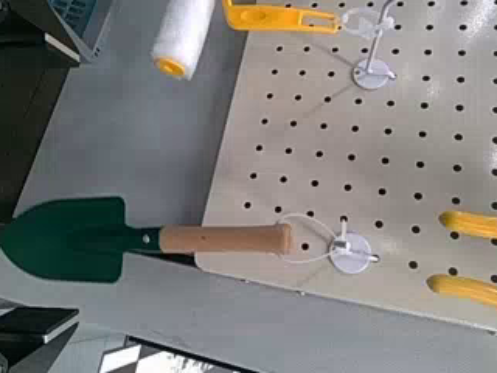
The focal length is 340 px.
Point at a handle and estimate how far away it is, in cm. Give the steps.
Position in the image: (184, 240)
Edge pixels: (160, 239), (291, 239)
Size in the image = 291 - 160 = 131 px
True size ~ 8.8 cm
Depth = focal length * true size / size in the image = 340 * 8.8 / 131 = 22.8 cm
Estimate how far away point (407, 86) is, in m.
0.31
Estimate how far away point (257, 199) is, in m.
0.31
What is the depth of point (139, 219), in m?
0.37
